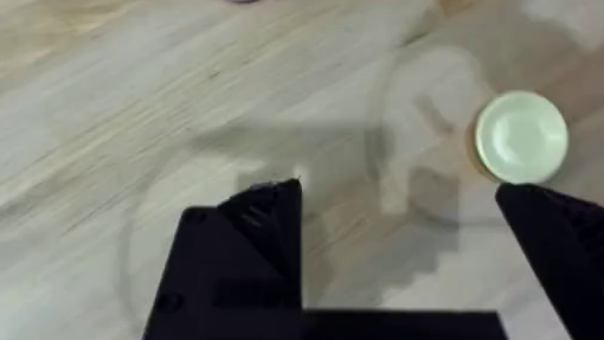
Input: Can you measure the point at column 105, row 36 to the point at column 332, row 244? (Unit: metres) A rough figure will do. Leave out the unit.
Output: 0.26
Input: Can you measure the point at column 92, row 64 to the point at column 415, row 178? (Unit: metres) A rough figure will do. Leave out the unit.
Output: 0.29
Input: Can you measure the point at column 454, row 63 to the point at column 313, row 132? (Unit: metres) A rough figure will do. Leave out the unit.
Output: 0.14
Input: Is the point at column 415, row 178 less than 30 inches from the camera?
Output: yep
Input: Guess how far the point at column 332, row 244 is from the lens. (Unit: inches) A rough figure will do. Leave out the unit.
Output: 14
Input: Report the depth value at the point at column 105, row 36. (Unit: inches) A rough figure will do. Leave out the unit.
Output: 14
